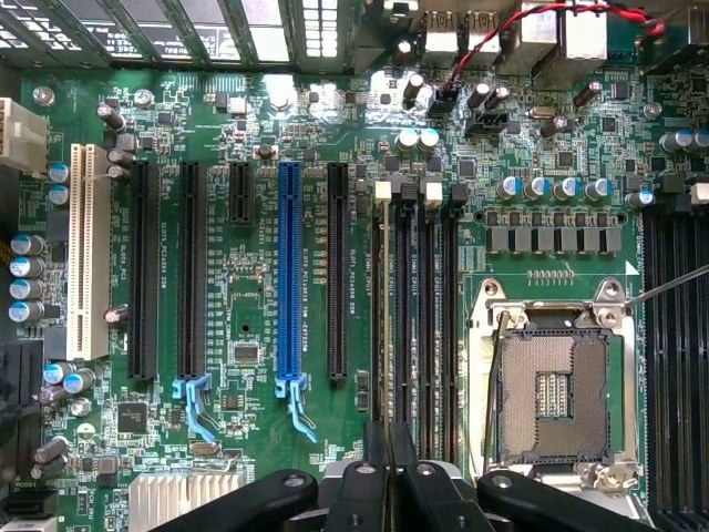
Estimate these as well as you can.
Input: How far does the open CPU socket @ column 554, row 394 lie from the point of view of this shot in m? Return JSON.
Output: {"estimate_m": 0.193}
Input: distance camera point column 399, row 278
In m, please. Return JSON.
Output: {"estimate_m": 0.191}
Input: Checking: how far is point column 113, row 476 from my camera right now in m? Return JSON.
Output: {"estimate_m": 0.182}
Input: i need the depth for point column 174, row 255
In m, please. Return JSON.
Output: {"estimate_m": 0.188}
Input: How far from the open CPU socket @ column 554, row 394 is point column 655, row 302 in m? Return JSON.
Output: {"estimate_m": 0.062}
